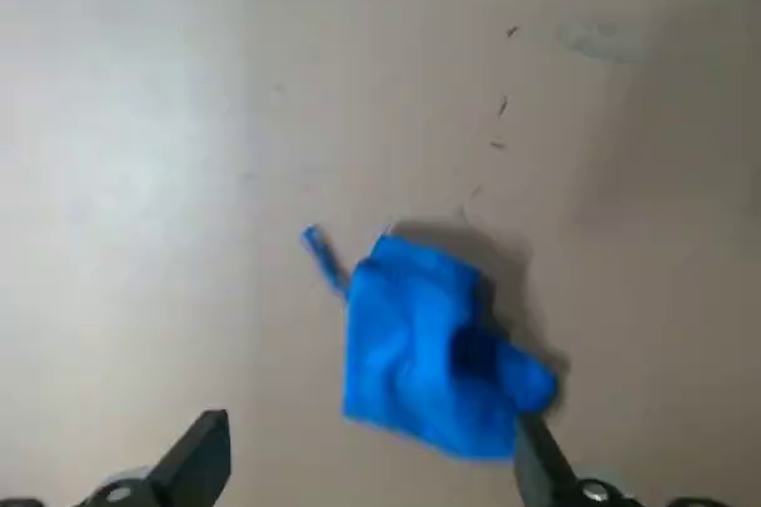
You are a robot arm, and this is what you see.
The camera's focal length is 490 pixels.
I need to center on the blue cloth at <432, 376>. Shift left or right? right
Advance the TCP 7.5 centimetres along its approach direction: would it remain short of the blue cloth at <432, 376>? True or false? true
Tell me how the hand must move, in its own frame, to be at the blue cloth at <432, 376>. 2.6 centimetres to the right, 3.6 centimetres down and 12.4 centimetres forward
